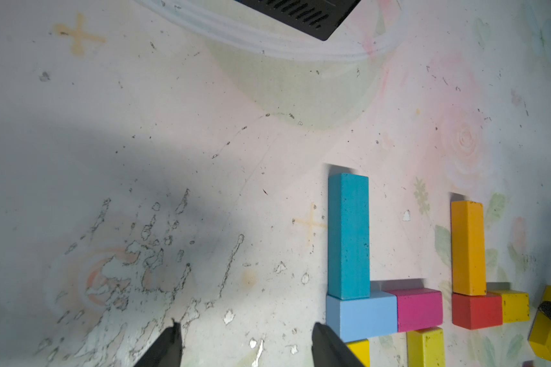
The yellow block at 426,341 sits 189 millimeters from the gripper's fingertips.
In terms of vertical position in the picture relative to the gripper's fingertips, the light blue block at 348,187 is further up.
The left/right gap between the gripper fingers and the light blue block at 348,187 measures 77 millimeters to the right.
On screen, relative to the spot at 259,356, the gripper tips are higher.
